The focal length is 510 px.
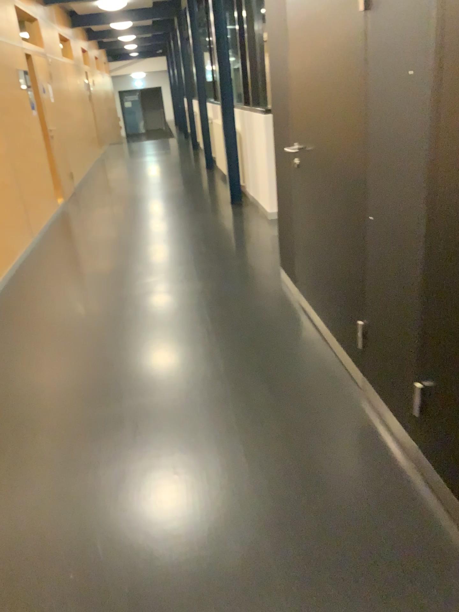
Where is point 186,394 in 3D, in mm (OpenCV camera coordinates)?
(-210, 476, 2568)

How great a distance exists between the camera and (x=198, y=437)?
7.34 ft

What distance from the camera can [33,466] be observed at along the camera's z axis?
217 centimetres

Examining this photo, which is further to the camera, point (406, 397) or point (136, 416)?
point (136, 416)

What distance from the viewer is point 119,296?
3.91 metres

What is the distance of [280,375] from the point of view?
2652 mm

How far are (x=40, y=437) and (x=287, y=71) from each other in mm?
2336

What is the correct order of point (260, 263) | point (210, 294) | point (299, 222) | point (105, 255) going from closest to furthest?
point (299, 222) → point (210, 294) → point (260, 263) → point (105, 255)

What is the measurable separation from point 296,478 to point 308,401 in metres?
0.52

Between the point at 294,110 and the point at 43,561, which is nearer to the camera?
the point at 43,561

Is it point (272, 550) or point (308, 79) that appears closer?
point (272, 550)

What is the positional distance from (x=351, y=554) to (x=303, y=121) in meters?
2.10

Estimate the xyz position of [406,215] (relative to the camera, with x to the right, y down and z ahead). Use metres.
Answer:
(0.61, -0.29, 1.75)

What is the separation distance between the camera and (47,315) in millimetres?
3725

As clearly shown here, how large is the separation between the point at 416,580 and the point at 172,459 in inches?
39.7

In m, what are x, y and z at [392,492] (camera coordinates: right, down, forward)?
(0.59, 0.69, 1.84)

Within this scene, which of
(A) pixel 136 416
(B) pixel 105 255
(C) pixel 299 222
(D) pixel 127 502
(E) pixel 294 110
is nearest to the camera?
(D) pixel 127 502

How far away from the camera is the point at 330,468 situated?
198 cm

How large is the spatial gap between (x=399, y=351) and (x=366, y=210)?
1.92ft

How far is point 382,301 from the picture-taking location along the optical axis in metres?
2.08

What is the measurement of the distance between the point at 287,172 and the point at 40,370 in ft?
6.24

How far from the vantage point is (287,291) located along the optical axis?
12.1ft

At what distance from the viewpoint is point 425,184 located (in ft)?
5.16
